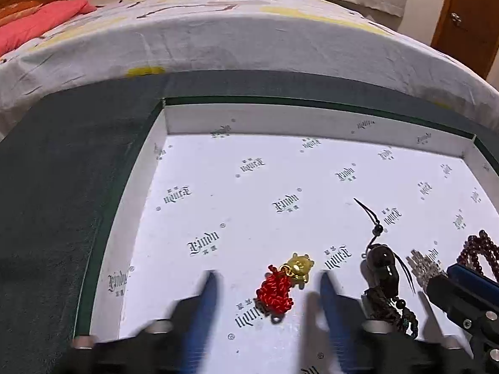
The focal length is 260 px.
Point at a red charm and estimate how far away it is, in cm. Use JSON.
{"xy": [274, 290], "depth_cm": 12.2}
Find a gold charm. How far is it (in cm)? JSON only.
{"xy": [298, 267], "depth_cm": 13.4}
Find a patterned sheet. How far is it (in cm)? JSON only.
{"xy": [201, 28], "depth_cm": 33.3}
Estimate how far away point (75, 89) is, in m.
0.310
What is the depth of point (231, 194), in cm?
16.9
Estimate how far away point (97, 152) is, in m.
0.187
